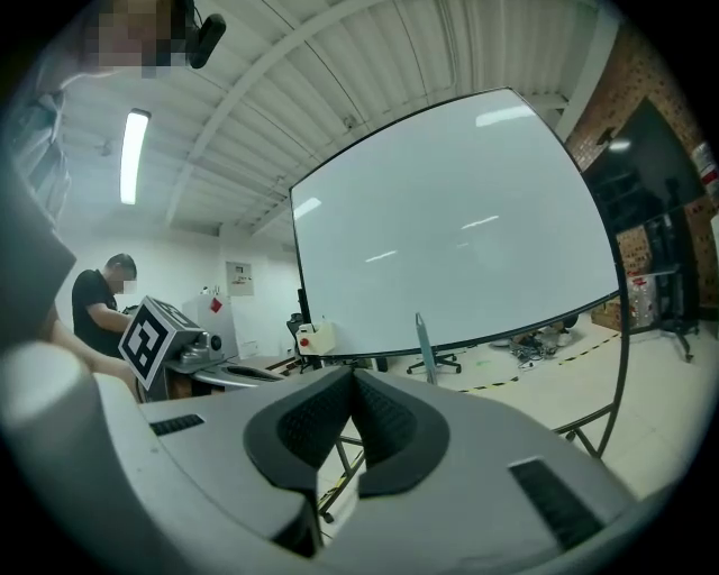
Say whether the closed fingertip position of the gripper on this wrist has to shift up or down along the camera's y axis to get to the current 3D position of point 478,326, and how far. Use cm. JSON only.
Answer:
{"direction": "down", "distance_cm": 5.2}

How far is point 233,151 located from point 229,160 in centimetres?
11.9

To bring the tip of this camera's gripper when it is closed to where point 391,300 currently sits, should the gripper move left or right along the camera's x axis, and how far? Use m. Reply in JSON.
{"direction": "right", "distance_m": 0.104}

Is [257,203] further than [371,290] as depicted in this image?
Yes

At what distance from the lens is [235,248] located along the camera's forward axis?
2.198 metres

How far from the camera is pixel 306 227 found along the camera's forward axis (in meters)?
0.634

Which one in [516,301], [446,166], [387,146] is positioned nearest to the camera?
[516,301]

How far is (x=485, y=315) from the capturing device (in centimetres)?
37.4

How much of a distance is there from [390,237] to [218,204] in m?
2.445

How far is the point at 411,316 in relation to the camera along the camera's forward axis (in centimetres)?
46.0

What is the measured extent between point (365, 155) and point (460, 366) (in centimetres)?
193.3

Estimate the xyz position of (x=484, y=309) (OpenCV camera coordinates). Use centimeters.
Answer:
(32.4, 6.1, 37.6)

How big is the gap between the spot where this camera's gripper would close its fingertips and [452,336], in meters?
0.407

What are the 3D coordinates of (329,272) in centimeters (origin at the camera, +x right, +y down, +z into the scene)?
(-9.8, -4.6, 58.1)

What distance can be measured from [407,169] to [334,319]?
1.781ft

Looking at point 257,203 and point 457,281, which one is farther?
point 257,203

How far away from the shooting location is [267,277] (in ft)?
8.478

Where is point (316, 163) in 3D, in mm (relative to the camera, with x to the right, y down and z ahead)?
(-478, -1402, 1680)

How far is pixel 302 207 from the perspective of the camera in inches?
25.38

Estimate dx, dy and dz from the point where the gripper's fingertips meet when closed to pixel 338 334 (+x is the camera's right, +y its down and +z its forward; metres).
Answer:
(-0.058, 0.111, 0.455)

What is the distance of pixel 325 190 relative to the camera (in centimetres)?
59.3

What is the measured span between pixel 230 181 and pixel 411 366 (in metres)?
2.975

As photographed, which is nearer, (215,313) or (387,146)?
(387,146)

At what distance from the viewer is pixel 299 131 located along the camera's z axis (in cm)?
124.2

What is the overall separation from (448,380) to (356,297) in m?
1.527

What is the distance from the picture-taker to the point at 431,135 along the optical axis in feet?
1.353

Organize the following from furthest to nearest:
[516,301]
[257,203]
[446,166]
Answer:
1. [257,203]
2. [446,166]
3. [516,301]
